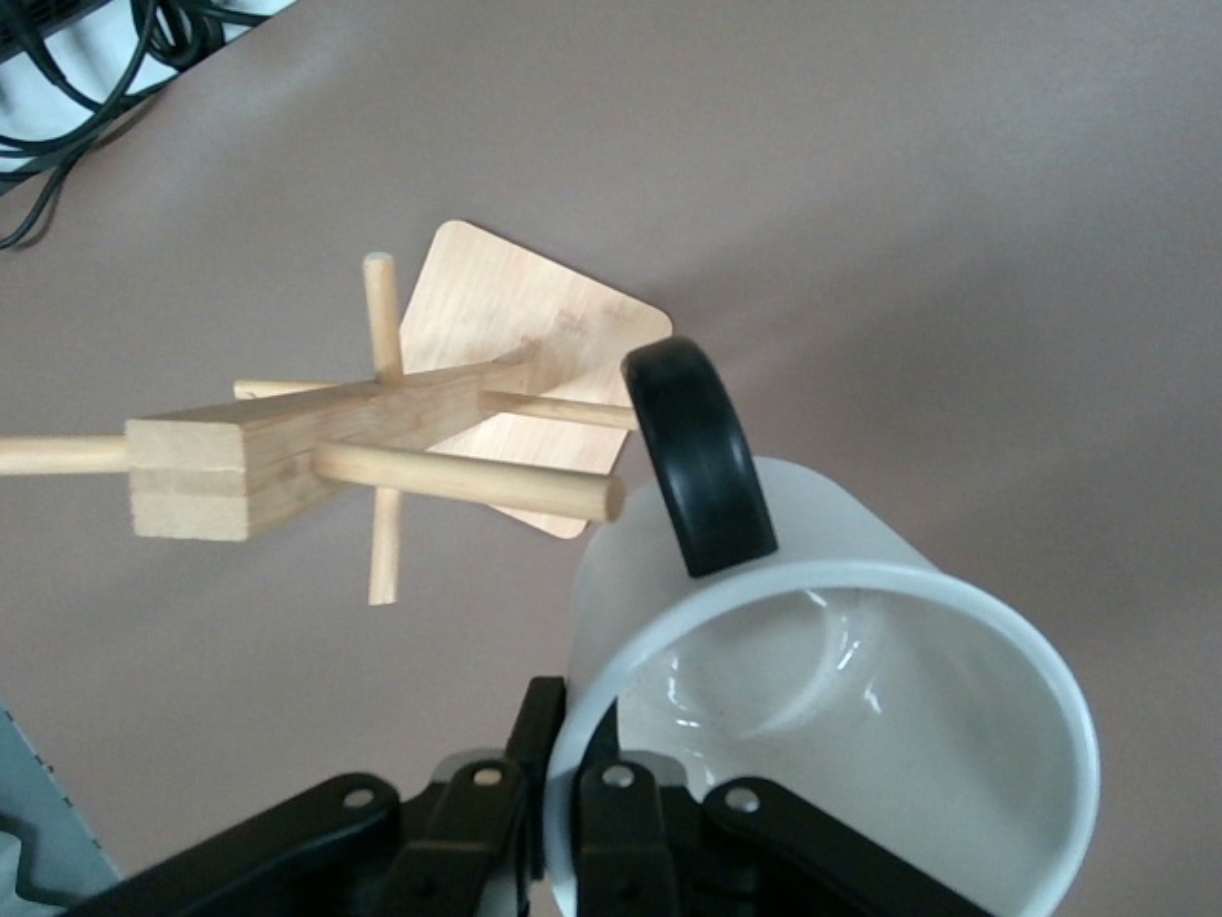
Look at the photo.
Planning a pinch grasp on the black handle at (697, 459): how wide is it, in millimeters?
About 15 millimeters.

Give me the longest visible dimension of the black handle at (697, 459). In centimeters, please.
About 3.8 centimeters.

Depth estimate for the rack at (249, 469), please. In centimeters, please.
About 15.1 centimeters.

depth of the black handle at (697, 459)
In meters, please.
About 0.115 meters.

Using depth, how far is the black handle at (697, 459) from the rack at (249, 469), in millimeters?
About 95 millimeters.

